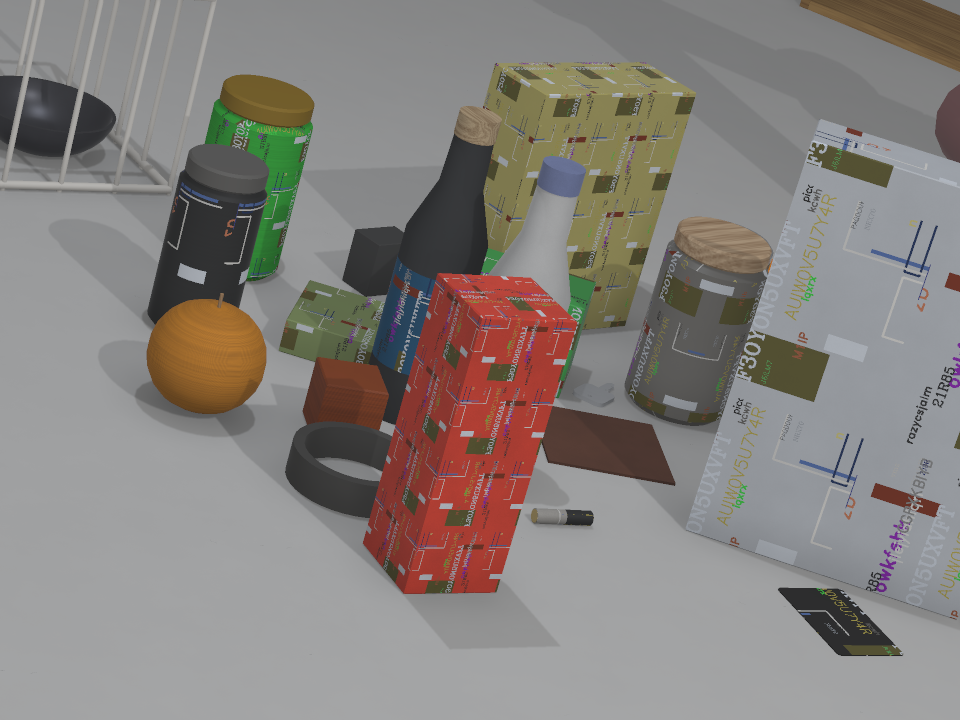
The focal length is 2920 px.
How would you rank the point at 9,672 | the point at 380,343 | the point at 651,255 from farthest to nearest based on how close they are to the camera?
the point at 651,255
the point at 380,343
the point at 9,672

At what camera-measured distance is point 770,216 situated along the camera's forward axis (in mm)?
2722

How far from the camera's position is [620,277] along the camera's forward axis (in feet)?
7.675

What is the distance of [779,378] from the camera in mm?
1995

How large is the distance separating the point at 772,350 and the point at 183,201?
0.435 meters

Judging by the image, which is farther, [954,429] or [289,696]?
[954,429]

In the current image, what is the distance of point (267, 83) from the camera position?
2236mm

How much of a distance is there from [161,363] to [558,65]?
1.499ft

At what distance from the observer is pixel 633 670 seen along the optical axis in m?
1.840

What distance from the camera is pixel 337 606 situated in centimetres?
181.5

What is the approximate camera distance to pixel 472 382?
5.893ft

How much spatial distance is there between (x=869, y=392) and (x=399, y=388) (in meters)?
0.333

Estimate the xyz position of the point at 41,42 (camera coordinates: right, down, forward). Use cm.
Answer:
(-39.5, -28.6, 263.1)

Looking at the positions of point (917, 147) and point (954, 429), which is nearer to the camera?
point (954, 429)

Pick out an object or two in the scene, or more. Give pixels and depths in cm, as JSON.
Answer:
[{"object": "bottle", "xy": [436, 248], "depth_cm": 202.9}, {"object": "box", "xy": [468, 433], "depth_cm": 181.4}]

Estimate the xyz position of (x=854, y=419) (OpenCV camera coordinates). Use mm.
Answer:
(256, 41, 1995)

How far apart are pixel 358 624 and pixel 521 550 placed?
0.187m

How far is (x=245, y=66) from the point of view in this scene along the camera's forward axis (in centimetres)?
272.0
